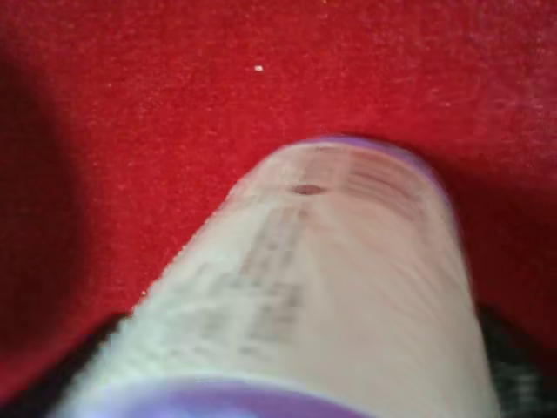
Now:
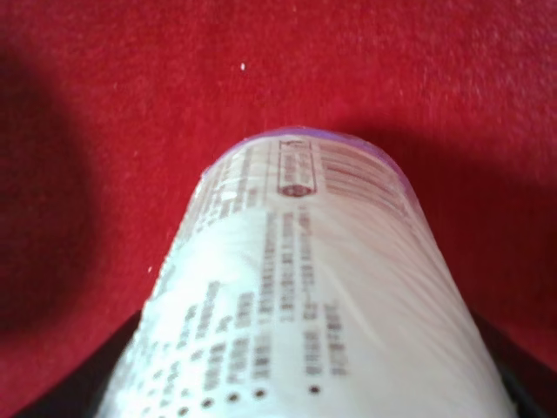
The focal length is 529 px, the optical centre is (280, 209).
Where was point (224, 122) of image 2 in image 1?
[234, 131]
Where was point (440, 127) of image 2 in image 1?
[492, 147]
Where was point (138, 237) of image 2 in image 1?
[133, 257]
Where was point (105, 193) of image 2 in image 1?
[96, 207]
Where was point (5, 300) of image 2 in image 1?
out of view
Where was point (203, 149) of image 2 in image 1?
[209, 161]
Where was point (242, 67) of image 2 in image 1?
[259, 68]
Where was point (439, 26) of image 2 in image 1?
[497, 27]
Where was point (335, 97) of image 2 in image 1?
[367, 107]
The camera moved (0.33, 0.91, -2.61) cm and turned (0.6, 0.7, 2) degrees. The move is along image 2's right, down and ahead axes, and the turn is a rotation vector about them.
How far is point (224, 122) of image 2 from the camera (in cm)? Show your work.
Same point in image 1: (234, 131)
Lens distortion: small
Without the rotation = (234, 131) rotated by (-0.6, -0.7, -2) degrees = (225, 138)
Disparity in y = 138 - 122 = 16 px
Pixels from centre = 138 - 209 = -71 px
Depth = (focal length * move down - pixels from centre * move ahead) / disparity = (529 * 0.91 - (-71) * (-2.61)) / 16 = (481.39 - 185.31) / 16 = 296.08 / 16 = 18.5 cm
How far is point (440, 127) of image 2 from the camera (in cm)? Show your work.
Same point in image 1: (492, 147)
Lens distortion: small
Without the rotation = (492, 147) rotated by (-0.6, -0.7, -2) degrees = (482, 146)
Disparity in x = 482 - 440 = 42 px
Pixels from centre = 482 - 280 = 202 px
Depth = (focal length * move right - pixels from centre * move ahead) / disparity = (529 * 0.33 - 202 * (-2.61)) / 42 = (174.57 - (-527.22)) / 42 = 701.79 / 42 = 16.7 cm
